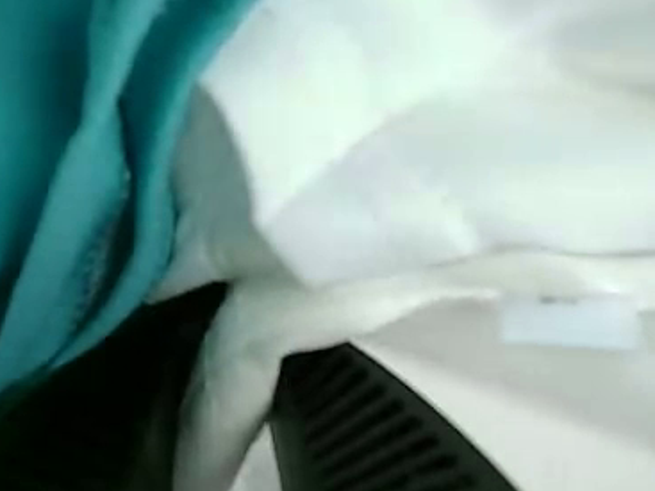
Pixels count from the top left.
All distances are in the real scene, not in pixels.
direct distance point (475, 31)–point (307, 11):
2.1 centimeters.
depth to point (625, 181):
10.4 centimeters.
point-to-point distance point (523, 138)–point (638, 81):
1.6 centimeters.
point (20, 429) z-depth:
9.0 centimeters.
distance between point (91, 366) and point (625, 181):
7.2 centimeters.
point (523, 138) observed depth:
10.1 centimeters.
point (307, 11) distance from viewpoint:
9.0 centimeters.
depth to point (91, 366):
10.3 centimeters.
